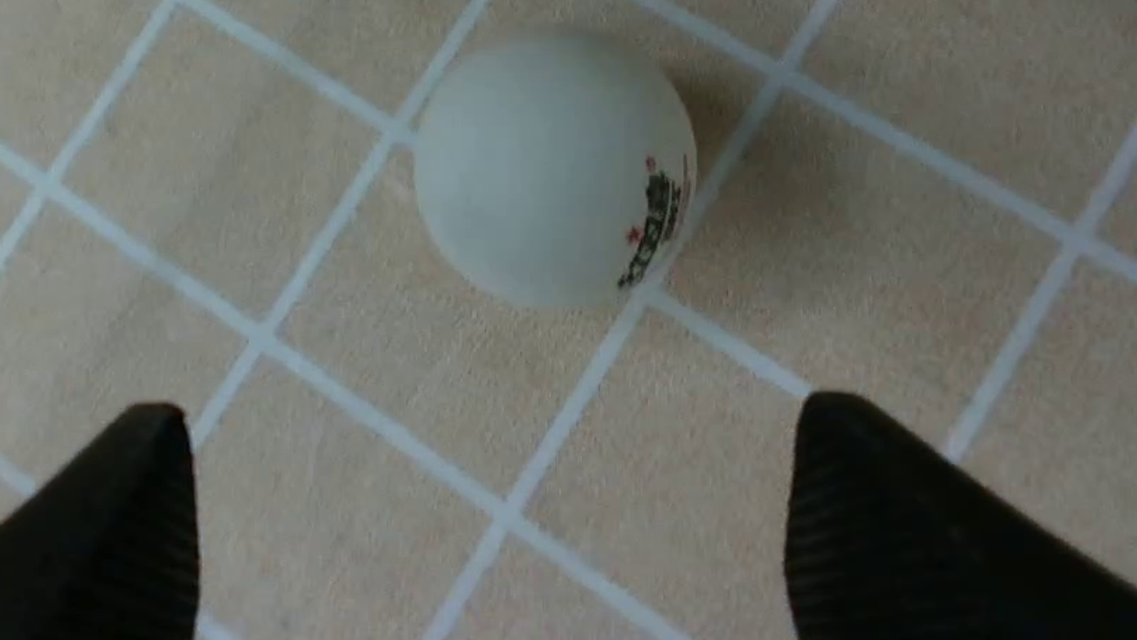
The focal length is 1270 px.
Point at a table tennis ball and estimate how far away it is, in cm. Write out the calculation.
Position in the image: (558, 154)
Edges: (415, 168), (694, 168)
Size in pixels = 694 − 415 = 279 px
True size ≈ 3.9 cm
Depth = focal length × true size / size in pixels = 1270 × 3.9 / 279 = 17.8 cm
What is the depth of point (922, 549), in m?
0.089
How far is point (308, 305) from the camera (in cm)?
20.6
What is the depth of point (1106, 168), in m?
0.187
